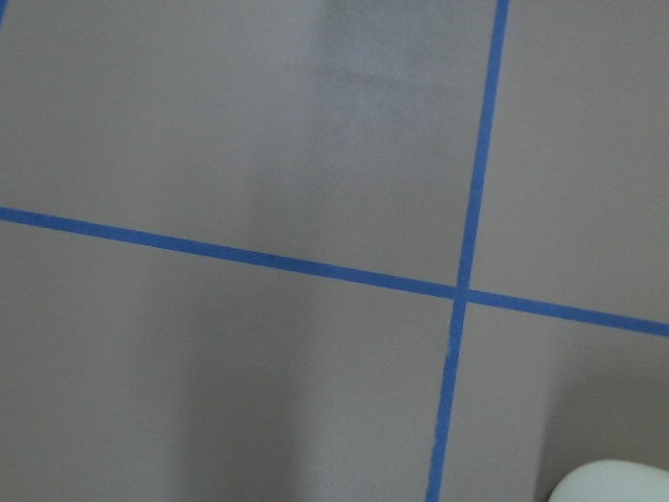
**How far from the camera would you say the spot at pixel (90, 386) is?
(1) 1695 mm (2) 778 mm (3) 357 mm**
(3) 357 mm

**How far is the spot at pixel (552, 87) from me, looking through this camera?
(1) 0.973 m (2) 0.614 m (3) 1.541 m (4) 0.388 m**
(4) 0.388 m

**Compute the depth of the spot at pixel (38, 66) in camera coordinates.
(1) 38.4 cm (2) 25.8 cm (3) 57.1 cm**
(1) 38.4 cm

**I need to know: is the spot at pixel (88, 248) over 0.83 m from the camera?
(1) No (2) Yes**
(1) No

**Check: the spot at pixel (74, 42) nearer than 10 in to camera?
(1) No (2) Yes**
(1) No

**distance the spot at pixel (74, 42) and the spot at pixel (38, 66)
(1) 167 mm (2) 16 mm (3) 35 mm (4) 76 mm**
(3) 35 mm

